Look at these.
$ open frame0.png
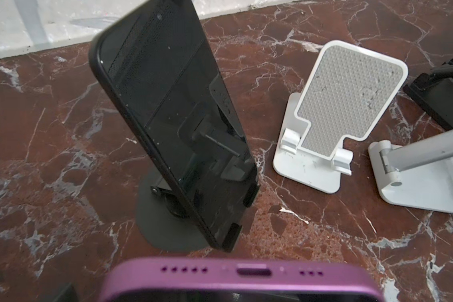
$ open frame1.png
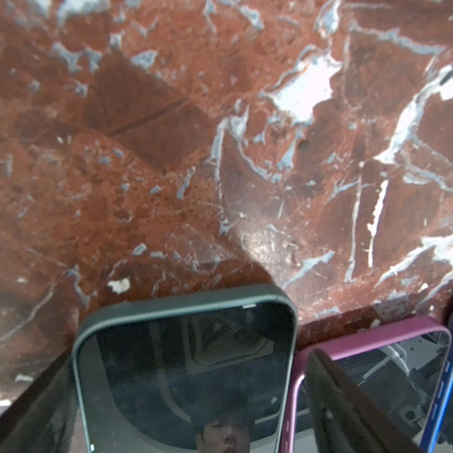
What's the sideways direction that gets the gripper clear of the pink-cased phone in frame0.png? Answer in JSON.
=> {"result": "right"}
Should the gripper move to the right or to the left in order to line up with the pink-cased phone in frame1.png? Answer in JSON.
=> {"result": "right"}
